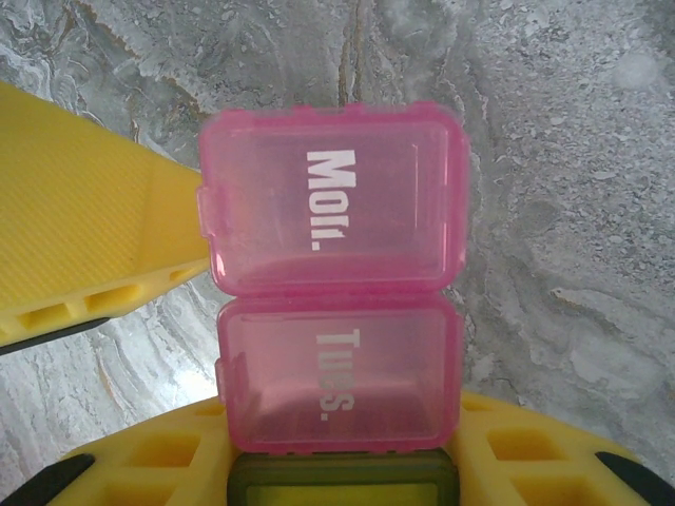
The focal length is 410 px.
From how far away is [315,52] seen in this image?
16.0 cm

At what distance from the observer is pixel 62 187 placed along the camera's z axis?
75mm

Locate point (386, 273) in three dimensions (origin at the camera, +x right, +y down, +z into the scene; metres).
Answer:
(0.007, 0.003, 0.063)

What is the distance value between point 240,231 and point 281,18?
139 mm

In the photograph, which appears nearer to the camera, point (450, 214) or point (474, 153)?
point (450, 214)

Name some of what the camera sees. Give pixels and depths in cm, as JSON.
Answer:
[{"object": "containers", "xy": [335, 274], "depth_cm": 6.3}]

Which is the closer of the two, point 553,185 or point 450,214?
point 450,214

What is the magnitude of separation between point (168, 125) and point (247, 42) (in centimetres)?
4.8

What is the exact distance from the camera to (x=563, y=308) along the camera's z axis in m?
0.129

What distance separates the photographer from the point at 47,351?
18.2 cm

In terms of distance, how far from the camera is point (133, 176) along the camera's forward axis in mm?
85

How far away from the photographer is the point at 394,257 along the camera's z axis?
6.2cm

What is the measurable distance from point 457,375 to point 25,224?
7.7 centimetres

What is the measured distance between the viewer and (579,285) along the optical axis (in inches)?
5.04

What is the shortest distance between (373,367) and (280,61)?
140mm

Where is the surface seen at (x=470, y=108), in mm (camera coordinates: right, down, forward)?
(46, -50, 142)

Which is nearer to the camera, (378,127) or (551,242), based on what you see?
(378,127)

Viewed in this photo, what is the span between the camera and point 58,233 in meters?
0.073
